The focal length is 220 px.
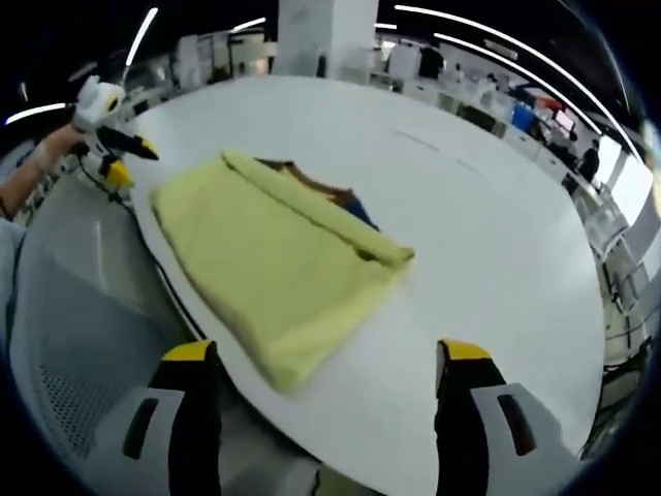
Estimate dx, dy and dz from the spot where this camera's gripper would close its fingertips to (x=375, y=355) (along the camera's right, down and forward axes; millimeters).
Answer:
(29, 36, 39)

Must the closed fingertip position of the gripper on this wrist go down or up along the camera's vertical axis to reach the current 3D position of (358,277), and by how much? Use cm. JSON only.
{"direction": "up", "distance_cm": 2.7}

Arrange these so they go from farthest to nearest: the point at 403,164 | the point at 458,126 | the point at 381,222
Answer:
1. the point at 458,126
2. the point at 403,164
3. the point at 381,222

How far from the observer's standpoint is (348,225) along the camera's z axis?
24.1 centimetres

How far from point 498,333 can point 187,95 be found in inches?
74.83

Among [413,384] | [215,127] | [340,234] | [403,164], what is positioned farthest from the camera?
[215,127]

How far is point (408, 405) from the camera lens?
137 mm

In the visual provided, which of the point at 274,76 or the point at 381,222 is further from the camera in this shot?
the point at 274,76

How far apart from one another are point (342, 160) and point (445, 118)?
681 millimetres

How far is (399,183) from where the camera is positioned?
32.8cm

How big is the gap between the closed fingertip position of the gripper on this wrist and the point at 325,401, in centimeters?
6.7

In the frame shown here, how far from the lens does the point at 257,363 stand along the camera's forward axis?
0.156 meters

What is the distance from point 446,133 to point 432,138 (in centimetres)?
13.0

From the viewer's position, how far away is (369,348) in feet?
0.557

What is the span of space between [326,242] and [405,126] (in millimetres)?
495

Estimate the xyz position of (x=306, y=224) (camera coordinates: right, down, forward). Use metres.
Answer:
(-0.024, -0.027, 0.251)

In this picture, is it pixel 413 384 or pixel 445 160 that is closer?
pixel 413 384

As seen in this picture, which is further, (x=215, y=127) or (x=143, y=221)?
(x=215, y=127)

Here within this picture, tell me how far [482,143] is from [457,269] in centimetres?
65.6

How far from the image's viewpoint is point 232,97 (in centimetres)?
75.3

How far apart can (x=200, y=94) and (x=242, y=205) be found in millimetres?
1332

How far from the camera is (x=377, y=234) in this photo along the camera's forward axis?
0.232 m

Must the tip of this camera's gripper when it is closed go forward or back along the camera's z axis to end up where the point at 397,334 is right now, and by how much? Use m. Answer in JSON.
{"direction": "forward", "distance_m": 0.051}

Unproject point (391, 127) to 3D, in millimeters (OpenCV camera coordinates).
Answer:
(172, -321, 504)

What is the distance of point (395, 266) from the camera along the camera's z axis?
8.32 inches

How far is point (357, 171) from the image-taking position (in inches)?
13.44

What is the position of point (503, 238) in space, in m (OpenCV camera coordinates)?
(0.281, -0.016, 0.267)
